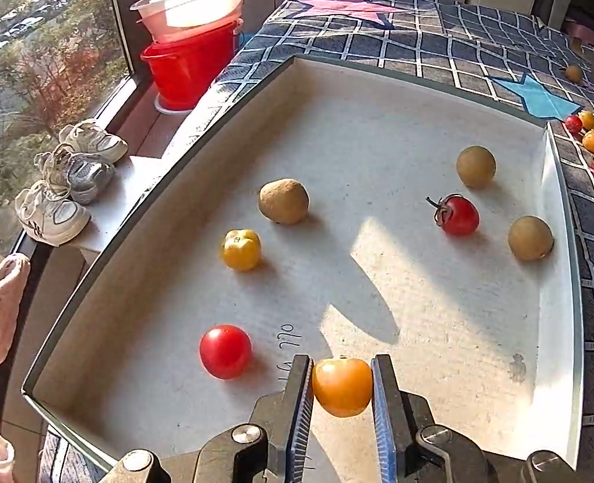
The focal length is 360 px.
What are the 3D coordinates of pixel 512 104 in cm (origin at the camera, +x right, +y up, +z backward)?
(20.7, 14.2, -29.2)

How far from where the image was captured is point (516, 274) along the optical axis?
6.64 inches

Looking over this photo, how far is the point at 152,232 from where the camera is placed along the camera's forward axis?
0.172m

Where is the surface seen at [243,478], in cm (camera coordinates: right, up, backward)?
(-1.3, -5.1, -6.6)

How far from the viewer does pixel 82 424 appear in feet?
0.416

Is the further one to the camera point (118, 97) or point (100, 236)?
point (118, 97)

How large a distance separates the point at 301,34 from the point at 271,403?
0.414m

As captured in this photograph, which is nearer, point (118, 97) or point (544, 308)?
point (544, 308)

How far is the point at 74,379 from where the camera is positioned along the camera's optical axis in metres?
0.132

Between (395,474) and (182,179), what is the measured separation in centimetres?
17.0

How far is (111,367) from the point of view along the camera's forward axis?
0.145 m

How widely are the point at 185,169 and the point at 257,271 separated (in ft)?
0.228

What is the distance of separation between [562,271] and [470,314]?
55 mm

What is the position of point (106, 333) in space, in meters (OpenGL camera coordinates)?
(-0.091, -0.041, -0.149)

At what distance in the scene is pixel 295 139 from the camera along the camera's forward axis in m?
0.243

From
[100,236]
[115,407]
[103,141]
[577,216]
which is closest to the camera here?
[115,407]

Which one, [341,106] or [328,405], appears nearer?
[328,405]

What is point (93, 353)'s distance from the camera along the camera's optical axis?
0.468 feet

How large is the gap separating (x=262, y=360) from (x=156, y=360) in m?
0.049

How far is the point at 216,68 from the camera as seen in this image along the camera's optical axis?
107.2 centimetres

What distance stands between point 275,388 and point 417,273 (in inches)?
3.49

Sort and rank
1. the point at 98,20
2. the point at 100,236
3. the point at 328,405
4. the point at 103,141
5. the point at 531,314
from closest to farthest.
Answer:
the point at 328,405 < the point at 531,314 < the point at 100,236 < the point at 103,141 < the point at 98,20

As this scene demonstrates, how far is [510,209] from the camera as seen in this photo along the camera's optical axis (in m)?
0.199
